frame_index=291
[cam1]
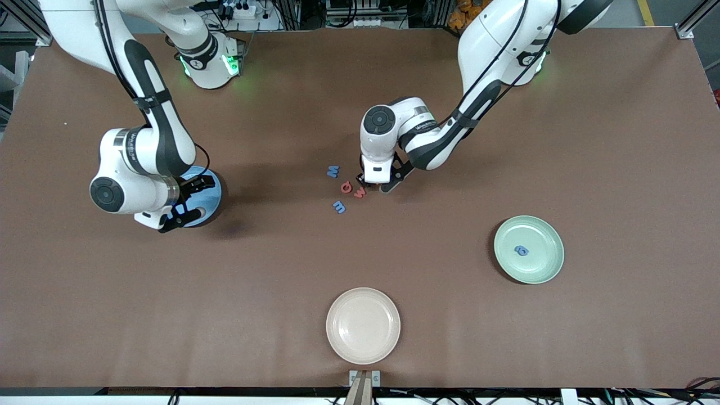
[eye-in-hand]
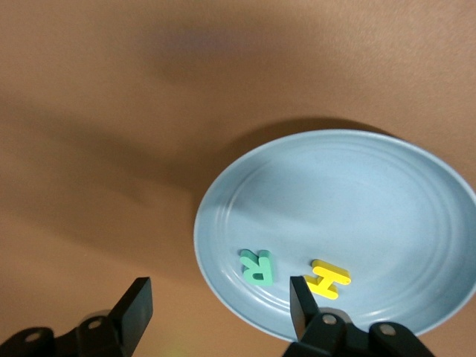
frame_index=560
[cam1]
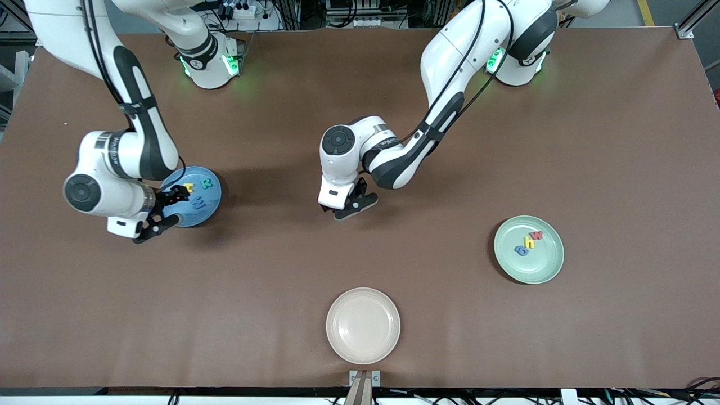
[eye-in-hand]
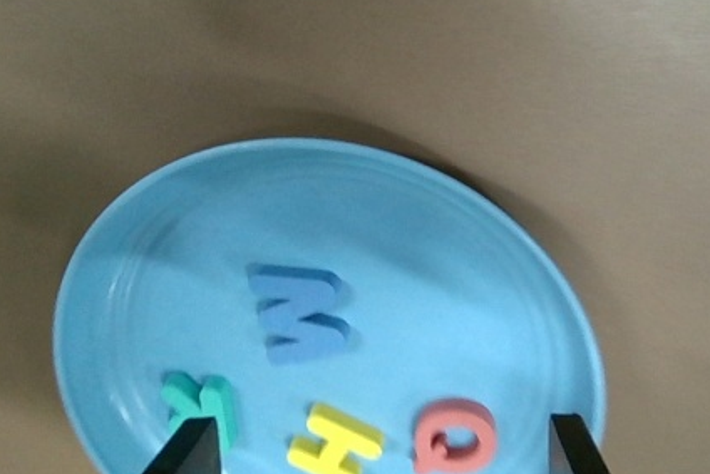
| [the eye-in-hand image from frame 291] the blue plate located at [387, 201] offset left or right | right 4.4 inches |
